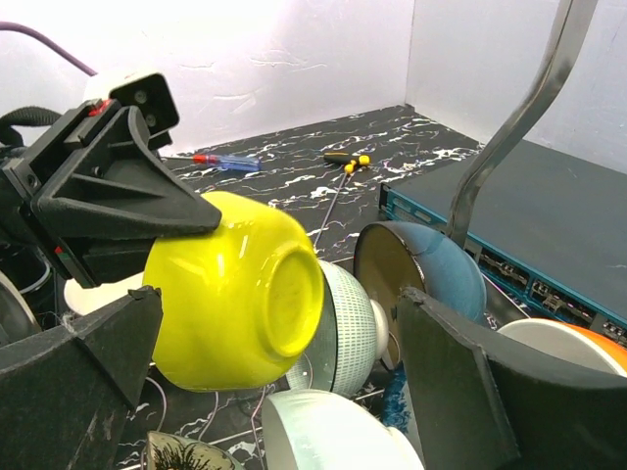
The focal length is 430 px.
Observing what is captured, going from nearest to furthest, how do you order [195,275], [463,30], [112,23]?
[195,275] < [112,23] < [463,30]

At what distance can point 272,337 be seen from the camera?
20.1 centimetres

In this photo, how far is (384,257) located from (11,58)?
2.054ft

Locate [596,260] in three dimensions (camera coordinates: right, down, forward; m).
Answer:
(0.292, 0.027, 0.446)

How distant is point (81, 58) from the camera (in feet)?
2.08

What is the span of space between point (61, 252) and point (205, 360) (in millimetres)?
96

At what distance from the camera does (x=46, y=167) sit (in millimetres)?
215

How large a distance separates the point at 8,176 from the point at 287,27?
27.07 inches

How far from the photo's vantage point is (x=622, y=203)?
536mm

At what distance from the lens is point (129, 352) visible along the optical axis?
116 millimetres

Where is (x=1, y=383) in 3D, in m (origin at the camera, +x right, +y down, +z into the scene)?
(-0.050, 0.024, 0.065)

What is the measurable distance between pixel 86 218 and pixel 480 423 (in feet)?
0.61

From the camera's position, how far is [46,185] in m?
0.20

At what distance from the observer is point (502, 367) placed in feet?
0.24

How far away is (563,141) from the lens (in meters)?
0.69

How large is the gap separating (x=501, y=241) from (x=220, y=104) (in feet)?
1.79

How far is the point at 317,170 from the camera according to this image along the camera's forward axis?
714 mm

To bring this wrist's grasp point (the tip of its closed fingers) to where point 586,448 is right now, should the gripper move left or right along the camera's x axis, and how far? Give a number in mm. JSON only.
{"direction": "right", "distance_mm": 50}

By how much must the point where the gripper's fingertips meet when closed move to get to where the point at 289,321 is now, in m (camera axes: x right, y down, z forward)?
(0.001, 0.026, 0.072)

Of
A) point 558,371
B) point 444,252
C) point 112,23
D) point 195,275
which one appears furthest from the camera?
point 112,23

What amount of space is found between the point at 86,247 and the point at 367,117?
2.565 feet

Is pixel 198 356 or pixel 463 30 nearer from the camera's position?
pixel 198 356

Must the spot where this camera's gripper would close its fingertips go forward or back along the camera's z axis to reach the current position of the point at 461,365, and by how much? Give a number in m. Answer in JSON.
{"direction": "back", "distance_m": 0.060}

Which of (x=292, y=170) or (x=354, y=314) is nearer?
(x=354, y=314)

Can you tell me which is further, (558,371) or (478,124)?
(478,124)

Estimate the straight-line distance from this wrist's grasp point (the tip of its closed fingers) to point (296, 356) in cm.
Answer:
8.7

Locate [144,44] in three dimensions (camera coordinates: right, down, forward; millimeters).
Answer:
(-271, -305, 670)
